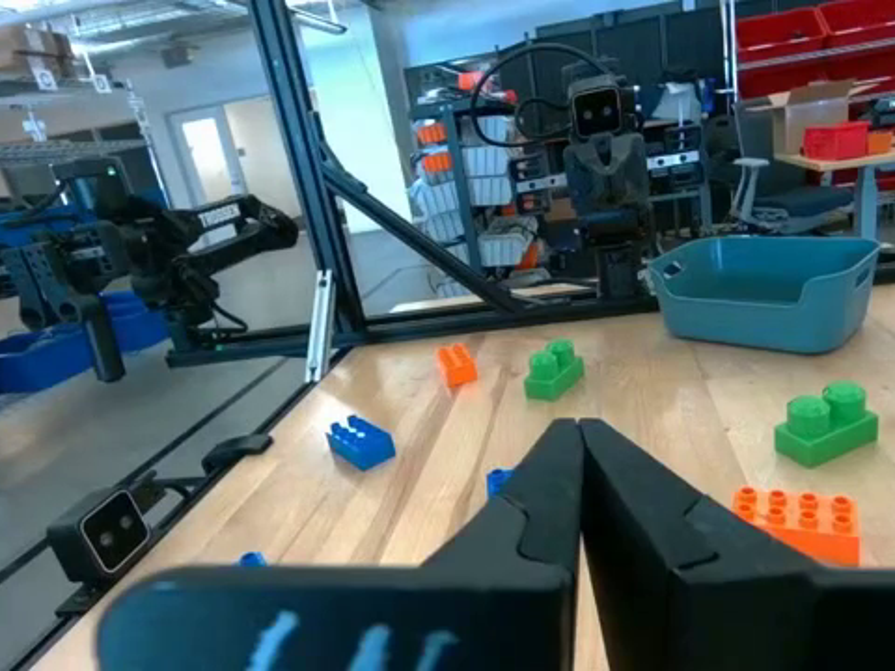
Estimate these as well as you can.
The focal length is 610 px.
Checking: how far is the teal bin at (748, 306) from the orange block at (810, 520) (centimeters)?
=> 27.6 cm
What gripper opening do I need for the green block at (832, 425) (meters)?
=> 0.041 m
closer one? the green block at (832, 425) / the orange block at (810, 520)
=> the orange block
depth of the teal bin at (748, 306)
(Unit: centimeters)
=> 55.4 cm
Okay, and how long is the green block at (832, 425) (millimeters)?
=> 61 mm
